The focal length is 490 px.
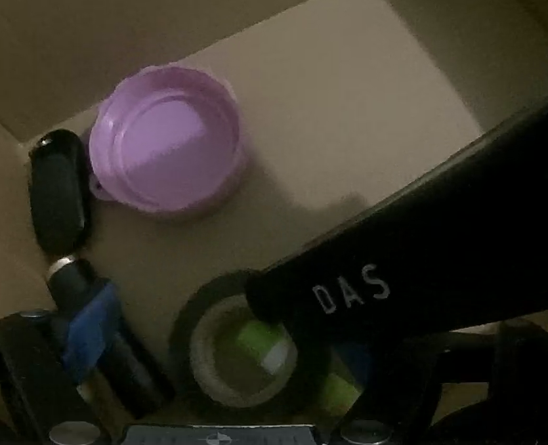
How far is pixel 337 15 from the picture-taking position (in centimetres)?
23.5

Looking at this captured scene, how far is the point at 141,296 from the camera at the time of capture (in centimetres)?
20.8

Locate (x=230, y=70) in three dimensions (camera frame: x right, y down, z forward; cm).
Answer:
(-2.1, -7.4, 23.1)

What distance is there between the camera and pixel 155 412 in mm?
185

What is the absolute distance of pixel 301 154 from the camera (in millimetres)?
220

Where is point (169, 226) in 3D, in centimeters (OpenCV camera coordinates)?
(-4.6, 0.2, 21.5)

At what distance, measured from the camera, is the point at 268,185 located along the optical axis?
0.218 meters

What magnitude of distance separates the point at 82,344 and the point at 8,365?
3.0cm

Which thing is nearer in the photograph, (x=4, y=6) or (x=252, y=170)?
(x=4, y=6)

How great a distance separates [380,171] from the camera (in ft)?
0.707

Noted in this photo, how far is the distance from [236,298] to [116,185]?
6.9 cm

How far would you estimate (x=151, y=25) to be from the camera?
0.202 m

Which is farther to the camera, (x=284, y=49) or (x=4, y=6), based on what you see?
(x=284, y=49)

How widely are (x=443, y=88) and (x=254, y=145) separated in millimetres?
96

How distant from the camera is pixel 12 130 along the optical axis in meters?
0.215

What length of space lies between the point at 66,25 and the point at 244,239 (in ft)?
0.388

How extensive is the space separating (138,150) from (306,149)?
0.075 metres

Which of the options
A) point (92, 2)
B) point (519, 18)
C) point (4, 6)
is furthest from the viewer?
point (519, 18)

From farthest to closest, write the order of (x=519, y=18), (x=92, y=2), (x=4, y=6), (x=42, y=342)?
1. (x=519, y=18)
2. (x=92, y=2)
3. (x=4, y=6)
4. (x=42, y=342)

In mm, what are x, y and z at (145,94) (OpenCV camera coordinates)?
(-58, -58, 213)

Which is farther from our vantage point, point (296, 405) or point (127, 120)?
point (127, 120)

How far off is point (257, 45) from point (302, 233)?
97 millimetres

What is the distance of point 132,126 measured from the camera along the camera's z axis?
0.213 meters
